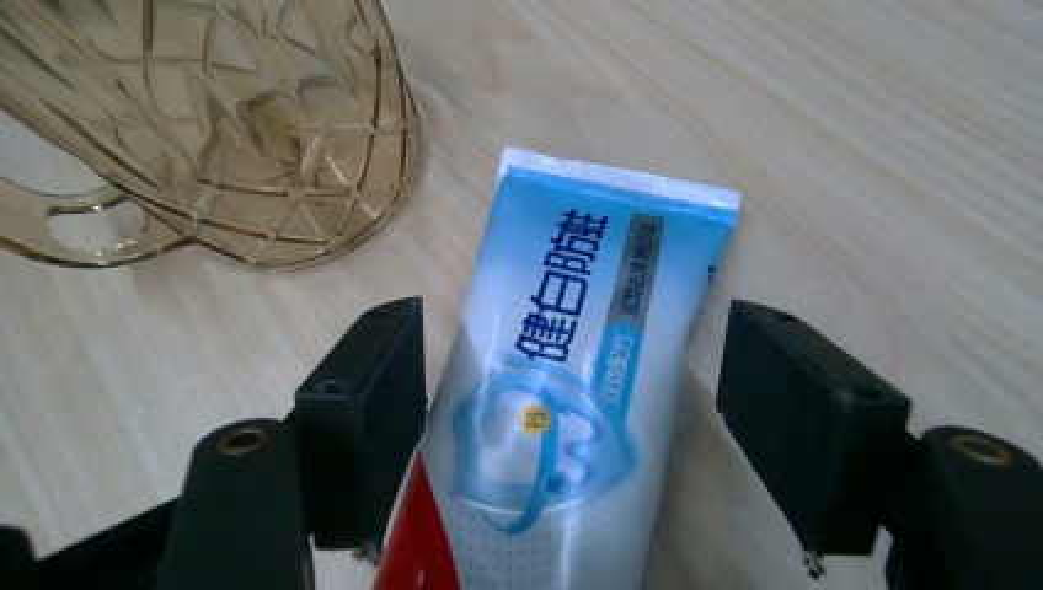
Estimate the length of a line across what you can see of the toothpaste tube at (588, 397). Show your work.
Physical size ≈ 4.4 cm
Endpoints: (449, 361), (672, 420)
Size in the image = √((672 - 449)² + (420 - 361)²) = 231 px
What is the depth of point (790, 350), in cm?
7.5
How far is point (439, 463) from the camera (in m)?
0.092
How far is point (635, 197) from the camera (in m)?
0.127
